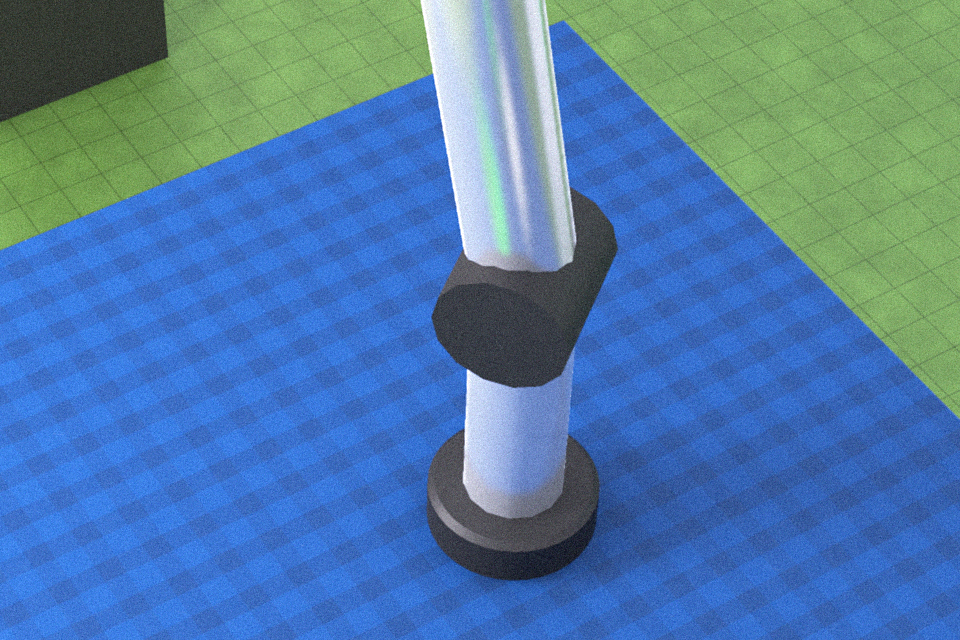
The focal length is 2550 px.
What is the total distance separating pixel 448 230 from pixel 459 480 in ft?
0.784

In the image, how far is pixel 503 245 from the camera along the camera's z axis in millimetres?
1296

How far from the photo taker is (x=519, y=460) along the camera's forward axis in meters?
1.418

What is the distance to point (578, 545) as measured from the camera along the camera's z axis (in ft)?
4.816

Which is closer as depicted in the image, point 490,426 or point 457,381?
point 490,426

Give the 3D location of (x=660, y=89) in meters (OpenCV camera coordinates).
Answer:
(0.222, -0.283, 3.135)

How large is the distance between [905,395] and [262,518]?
40.3 centimetres

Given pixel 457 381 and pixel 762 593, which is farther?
pixel 457 381

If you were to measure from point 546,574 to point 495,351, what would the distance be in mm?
186

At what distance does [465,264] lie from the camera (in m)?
1.324

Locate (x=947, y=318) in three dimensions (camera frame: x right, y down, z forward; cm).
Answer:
(52.9, -0.2, 288.9)

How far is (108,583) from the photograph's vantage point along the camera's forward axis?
4.788ft

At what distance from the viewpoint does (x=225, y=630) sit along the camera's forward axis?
1440 millimetres

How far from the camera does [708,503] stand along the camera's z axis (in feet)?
4.959

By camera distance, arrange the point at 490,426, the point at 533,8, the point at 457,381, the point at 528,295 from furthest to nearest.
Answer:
the point at 457,381, the point at 490,426, the point at 528,295, the point at 533,8

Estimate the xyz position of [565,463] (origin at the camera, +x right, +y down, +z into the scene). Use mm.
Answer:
(50, 83, 1484)

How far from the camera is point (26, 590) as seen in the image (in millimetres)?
1454

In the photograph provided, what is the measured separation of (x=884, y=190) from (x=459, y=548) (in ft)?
5.468

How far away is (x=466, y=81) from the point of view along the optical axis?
1.224 m

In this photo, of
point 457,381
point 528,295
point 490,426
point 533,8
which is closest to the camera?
point 533,8

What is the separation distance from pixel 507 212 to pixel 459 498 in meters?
0.243

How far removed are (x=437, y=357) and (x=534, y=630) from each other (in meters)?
0.213

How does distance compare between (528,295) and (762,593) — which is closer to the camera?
(528,295)
